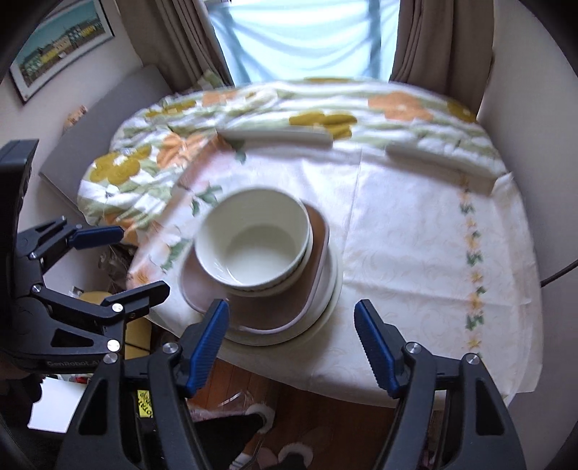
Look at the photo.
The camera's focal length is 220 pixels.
what depth is pixel (423, 238) at
Answer in cm. Tell me briefly.
Looks like 28.4 cm.
Find the table. Give the pixel, then the depth in cm. Don't guess: give "None" if it isn't shown.
(415, 253), 27.6 cm
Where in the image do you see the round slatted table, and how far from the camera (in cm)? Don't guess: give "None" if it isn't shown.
None
